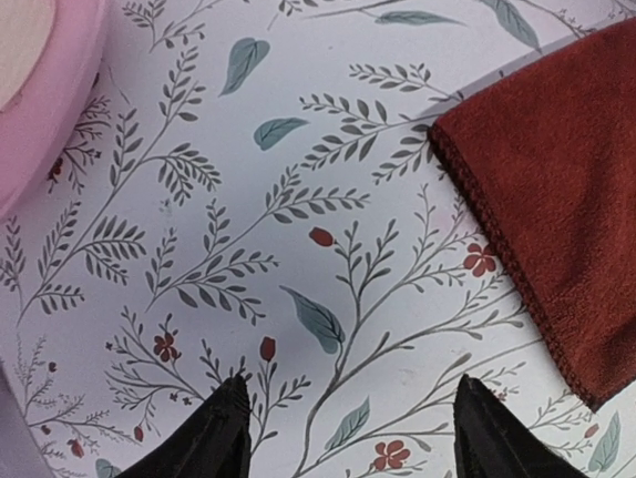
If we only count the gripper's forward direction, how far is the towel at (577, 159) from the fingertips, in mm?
71 mm
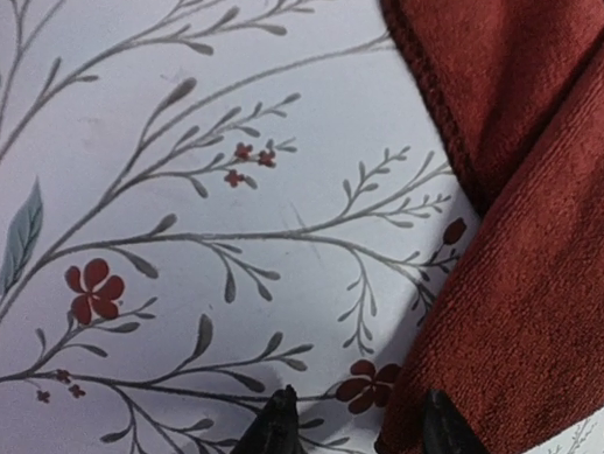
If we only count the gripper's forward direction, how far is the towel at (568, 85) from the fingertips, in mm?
45 mm
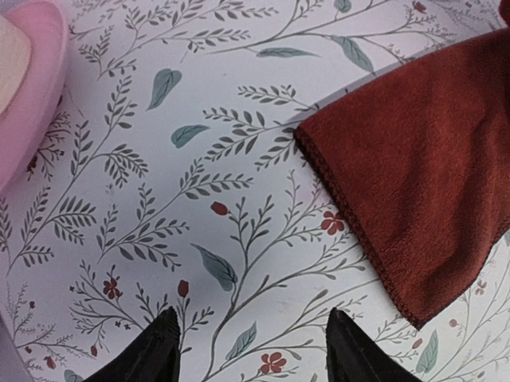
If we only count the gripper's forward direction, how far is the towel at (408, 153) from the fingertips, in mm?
75 mm
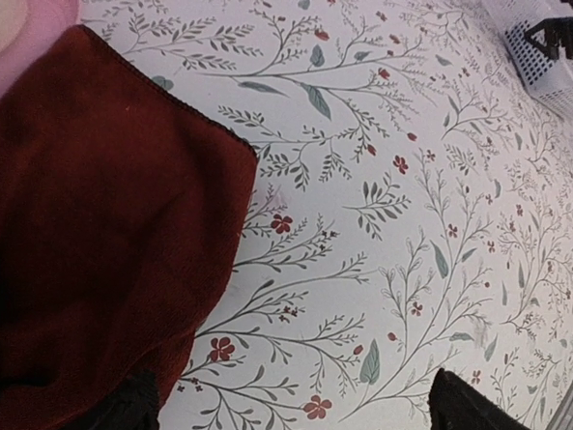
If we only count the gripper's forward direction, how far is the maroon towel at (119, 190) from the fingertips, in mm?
106 mm
